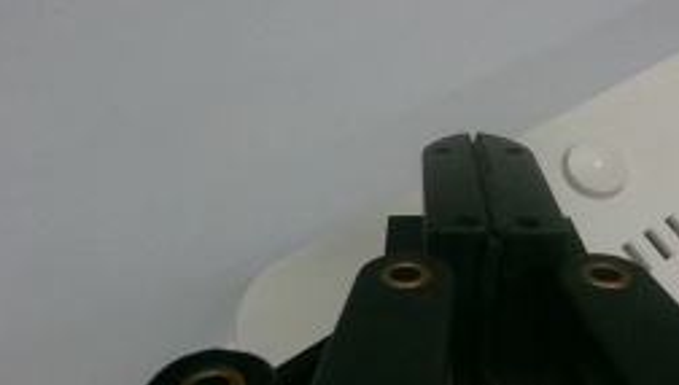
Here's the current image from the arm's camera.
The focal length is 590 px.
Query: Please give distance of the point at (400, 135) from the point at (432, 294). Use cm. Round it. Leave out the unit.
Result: 11
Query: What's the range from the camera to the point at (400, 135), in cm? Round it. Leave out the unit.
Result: 18
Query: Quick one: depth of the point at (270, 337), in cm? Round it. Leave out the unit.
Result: 12
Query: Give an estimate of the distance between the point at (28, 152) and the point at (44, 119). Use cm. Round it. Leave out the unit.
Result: 1
